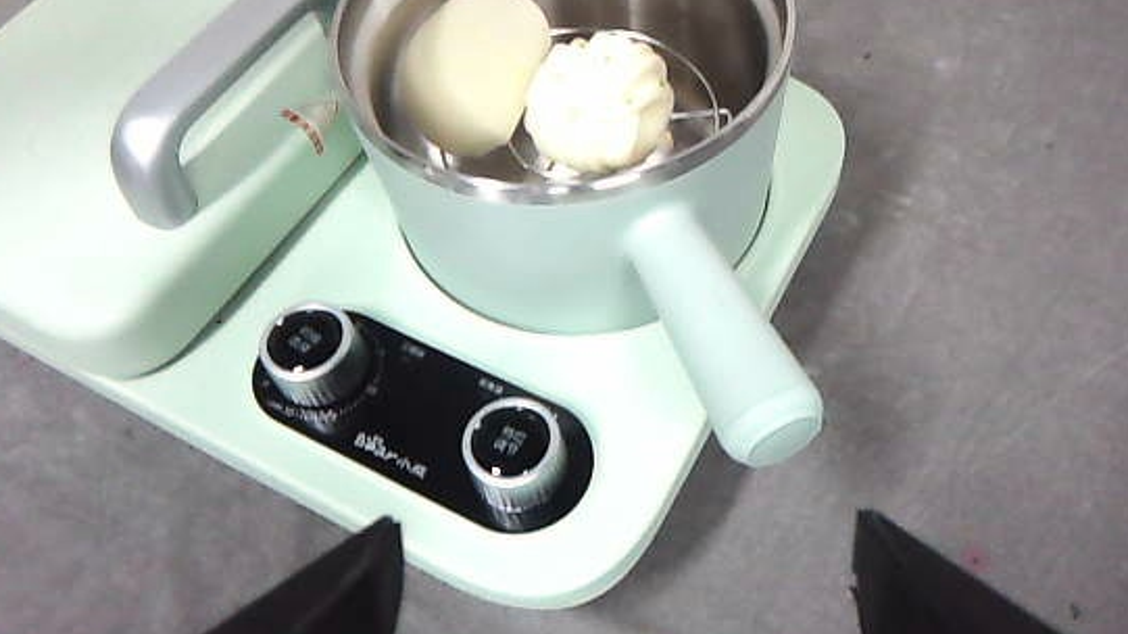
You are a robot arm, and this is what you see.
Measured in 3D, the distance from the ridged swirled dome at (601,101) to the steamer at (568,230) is 6 centimeters.
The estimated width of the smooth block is 6 centimeters.
